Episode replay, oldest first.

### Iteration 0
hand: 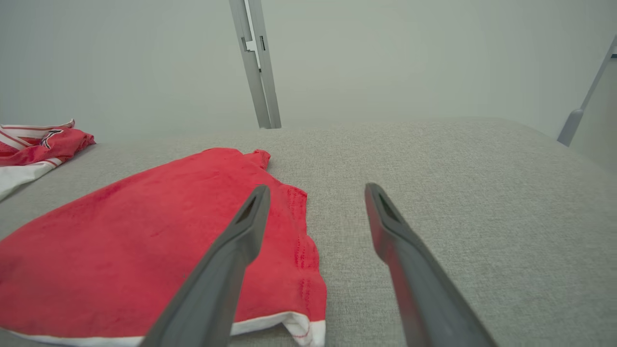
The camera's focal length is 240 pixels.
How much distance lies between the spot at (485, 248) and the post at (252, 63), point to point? 68.6 cm
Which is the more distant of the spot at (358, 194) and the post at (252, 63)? The post at (252, 63)

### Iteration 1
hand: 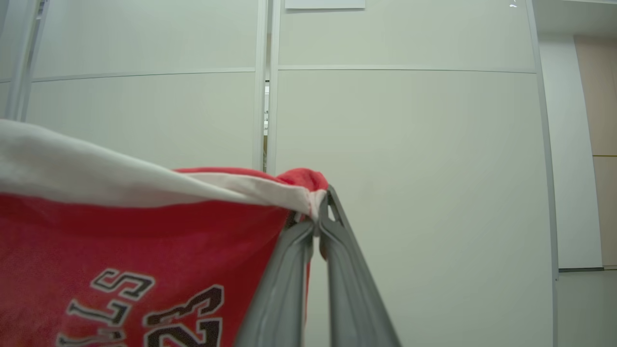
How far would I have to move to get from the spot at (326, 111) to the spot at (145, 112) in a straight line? 68.9 cm
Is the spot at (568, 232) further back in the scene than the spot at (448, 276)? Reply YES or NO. YES
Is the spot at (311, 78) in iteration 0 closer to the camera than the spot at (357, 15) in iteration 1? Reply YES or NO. YES
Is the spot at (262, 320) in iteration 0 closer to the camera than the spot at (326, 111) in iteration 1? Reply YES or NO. YES
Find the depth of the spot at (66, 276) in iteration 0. 17.0 cm
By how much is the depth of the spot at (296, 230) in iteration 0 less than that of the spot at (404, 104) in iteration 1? 66.0 cm
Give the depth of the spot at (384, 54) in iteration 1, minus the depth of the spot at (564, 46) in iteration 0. 28.8 cm
